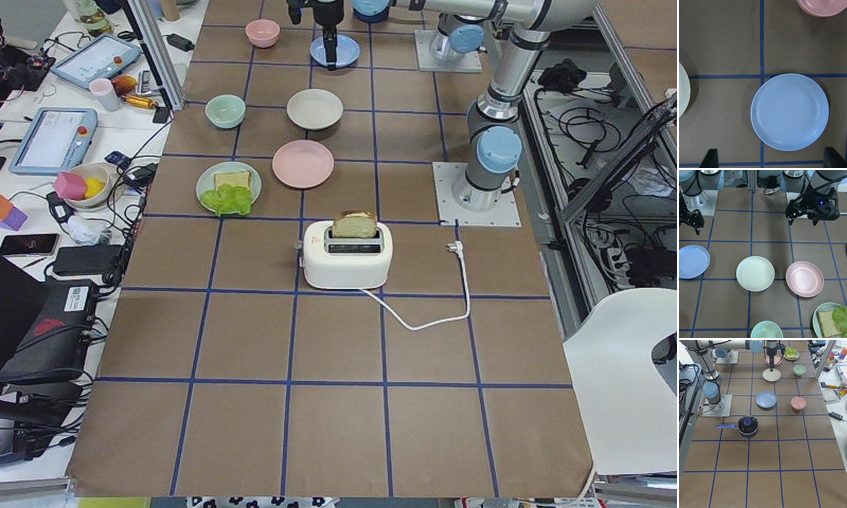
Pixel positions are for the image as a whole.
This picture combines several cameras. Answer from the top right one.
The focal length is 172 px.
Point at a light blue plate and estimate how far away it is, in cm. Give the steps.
Pixel: (789, 112)
Edge pixels: (750, 112), (828, 112)
Size in the image = 828 - 750 = 78 px
Real size: about 20.2 cm
Distance = focal length * real size / size in the image = 172 * 20.2 / 78 = 44.5 cm
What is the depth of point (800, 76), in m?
0.434
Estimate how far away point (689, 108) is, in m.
0.451
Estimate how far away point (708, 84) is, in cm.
44.6
